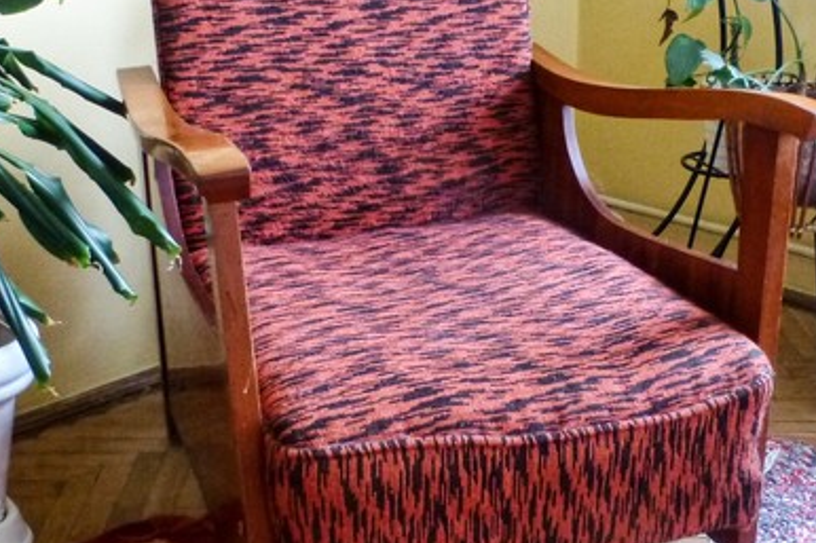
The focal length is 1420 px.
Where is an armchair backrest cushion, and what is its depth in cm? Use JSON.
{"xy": [354, 68], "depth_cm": 179.6}
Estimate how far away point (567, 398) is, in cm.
137.6
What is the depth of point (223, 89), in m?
1.738
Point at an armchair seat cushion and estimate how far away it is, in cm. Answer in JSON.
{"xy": [487, 406], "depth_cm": 135.8}
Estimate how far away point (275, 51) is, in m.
1.760
